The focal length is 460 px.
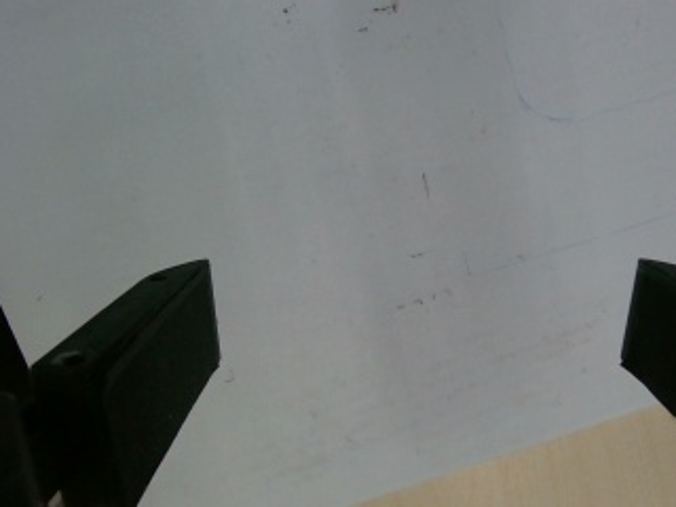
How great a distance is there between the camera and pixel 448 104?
0.25 metres

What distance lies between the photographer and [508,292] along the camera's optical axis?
10.69 inches

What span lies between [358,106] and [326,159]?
0.110 ft

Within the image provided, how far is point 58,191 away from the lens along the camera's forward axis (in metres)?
0.25

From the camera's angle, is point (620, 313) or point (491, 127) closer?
point (491, 127)

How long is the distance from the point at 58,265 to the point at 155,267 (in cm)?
4.9

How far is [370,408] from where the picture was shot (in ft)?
0.91

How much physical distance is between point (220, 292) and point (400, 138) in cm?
13.2

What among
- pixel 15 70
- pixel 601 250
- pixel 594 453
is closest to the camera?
pixel 15 70

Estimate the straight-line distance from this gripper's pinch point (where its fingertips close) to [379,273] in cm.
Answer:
15.4

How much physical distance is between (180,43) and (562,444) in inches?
13.01

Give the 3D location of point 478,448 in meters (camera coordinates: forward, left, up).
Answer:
(0.287, -0.090, -0.125)

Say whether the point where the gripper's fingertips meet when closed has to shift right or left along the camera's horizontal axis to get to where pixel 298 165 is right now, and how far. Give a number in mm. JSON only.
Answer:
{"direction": "left", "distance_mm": 39}

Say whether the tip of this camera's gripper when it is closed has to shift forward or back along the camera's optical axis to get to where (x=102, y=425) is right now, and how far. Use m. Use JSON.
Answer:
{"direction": "back", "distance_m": 0.049}

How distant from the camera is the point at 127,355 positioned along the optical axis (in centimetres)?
6.8

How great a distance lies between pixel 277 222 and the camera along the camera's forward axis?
0.26m

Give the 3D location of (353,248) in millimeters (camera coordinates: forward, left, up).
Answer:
(262, -10, 3)

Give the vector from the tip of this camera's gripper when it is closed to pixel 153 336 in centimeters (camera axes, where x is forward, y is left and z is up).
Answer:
(-3.8, 4.7, -0.6)

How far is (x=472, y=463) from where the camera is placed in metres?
0.29

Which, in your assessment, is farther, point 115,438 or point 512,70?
point 512,70

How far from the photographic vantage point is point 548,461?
0.956ft

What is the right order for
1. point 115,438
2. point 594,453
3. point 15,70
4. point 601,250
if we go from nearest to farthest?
point 115,438 → point 15,70 → point 601,250 → point 594,453

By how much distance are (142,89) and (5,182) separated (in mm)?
84

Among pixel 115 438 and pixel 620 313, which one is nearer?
pixel 115 438

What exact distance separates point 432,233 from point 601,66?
0.14m

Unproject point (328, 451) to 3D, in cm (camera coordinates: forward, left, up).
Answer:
(28.1, 0.5, -12.0)

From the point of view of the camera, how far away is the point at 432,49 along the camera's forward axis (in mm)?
247
